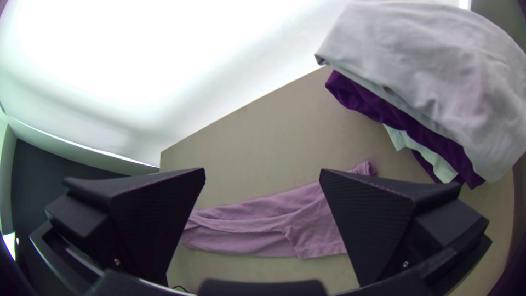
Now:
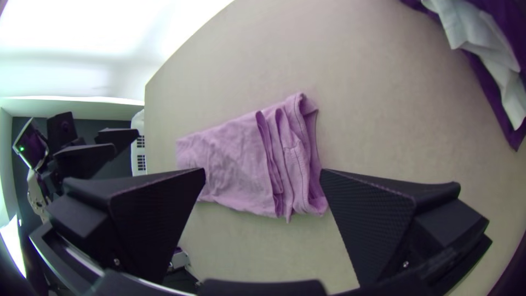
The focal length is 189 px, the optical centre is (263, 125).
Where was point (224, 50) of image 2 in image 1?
[248, 147]
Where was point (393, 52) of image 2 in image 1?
[363, 156]
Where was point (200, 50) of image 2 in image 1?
[225, 141]
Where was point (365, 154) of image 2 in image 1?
hidden
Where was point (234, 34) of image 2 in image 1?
[255, 135]
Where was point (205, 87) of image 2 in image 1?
[231, 173]
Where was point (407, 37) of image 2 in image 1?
[373, 144]
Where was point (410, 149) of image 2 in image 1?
hidden
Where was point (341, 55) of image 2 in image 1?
[331, 160]
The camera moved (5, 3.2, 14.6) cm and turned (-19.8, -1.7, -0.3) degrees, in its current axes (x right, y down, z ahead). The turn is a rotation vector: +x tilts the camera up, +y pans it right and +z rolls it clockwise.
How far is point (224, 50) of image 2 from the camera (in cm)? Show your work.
In image 1: (248, 147)
Lens distortion: too large to triangulate
Estimated depth ≈ 34.6 cm
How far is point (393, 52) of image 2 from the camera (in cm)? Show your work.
In image 1: (363, 156)
Lens distortion: too large to triangulate
Estimated depth ≈ 16.2 cm
